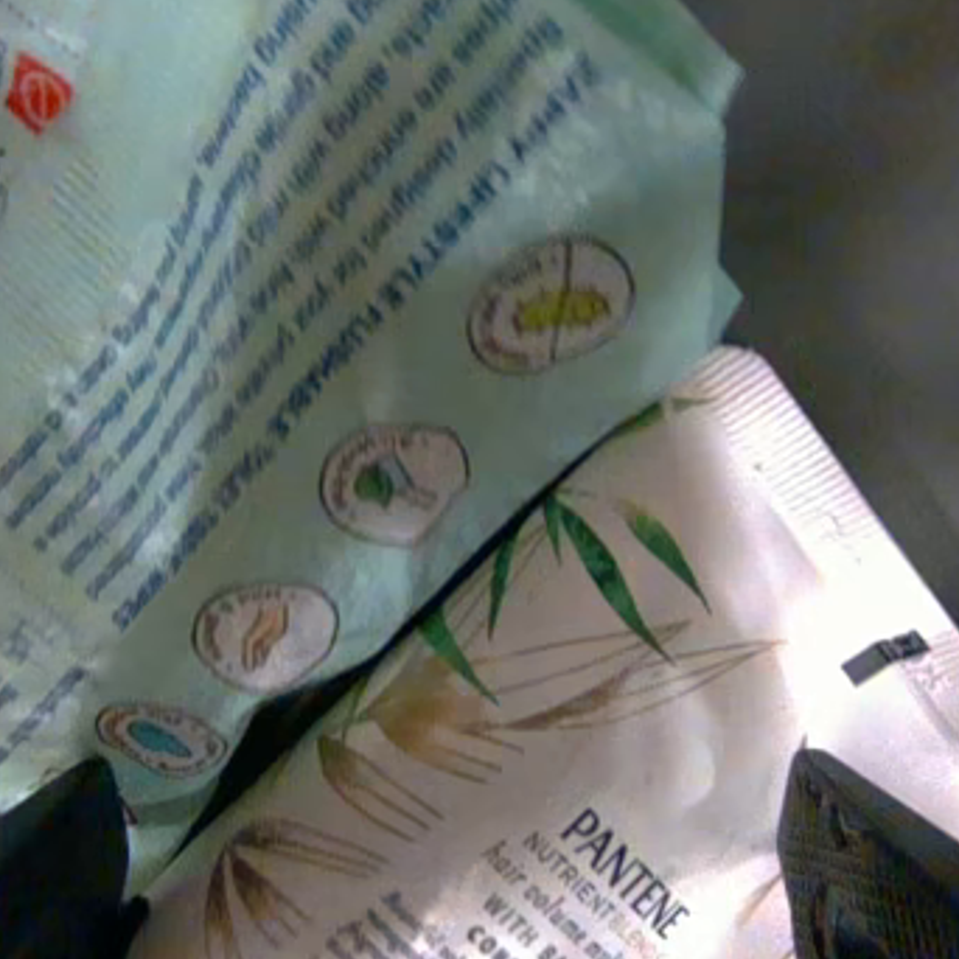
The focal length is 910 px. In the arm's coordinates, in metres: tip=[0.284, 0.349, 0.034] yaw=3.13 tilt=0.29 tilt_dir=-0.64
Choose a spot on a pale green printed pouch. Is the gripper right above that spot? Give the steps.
Pale green printed pouch: pixel (172, 276)
Spot straight below the gripper: (451, 806)
Error right in the picture: about -0.019 m
Error up in the picture: about 0.054 m
Picture right, in the arm's axes = (cos(yaw), sin(yaw)) = (cos(3.13), sin(3.13)) = (-1.000, 0.012)
Picture up, in the arm's axes = (-sin(yaw), cos(yaw)) = (-0.012, -1.000)
Move = error right * picture right + error up * picture up = -0.019 * (-1.000, 0.012) + 0.054 * (-0.012, -1.000) = (0.018, -0.054) m
Target = tip + move = (0.284, 0.349) + (0.018, -0.054) = (0.302, 0.295) m
Distance to move = sqrt(0.018^2 + (-0.054)^2) = 0.057 m
Lined up (within 0.02 m)? 0.057 >= 0.02, so no
